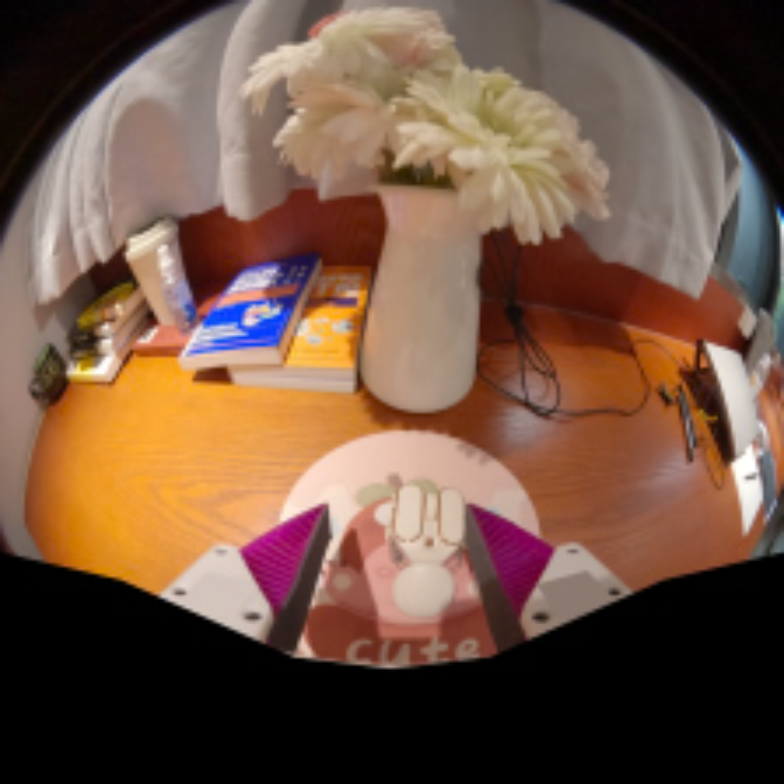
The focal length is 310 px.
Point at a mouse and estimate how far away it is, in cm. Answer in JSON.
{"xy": [425, 537], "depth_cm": 20.4}
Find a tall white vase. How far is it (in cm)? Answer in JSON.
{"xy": [421, 309], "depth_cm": 24.2}
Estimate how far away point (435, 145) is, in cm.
8.8
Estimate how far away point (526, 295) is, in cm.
45.4
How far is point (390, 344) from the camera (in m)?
0.273
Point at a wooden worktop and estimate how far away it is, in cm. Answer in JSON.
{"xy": [211, 456], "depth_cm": 27.3}
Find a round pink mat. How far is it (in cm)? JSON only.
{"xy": [355, 470], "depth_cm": 27.1}
